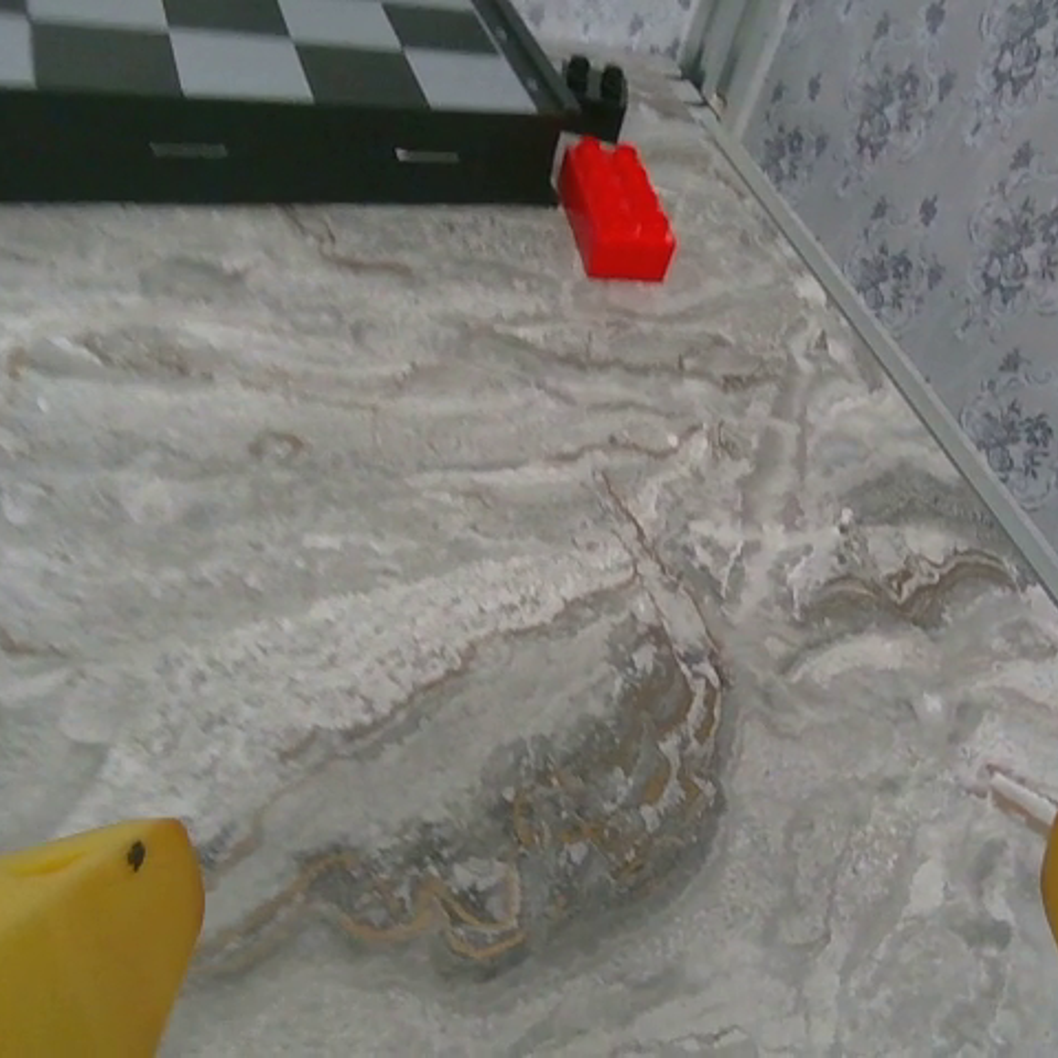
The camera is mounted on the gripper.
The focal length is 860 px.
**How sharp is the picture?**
The picture is a little soft and grainy, but the main objects are still clear.

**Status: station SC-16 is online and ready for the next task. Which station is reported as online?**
Station SC-16

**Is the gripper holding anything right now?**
No, the gripper is open and isn't holding anything.

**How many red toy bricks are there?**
One red brick

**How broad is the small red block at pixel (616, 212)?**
3.6 centimetres

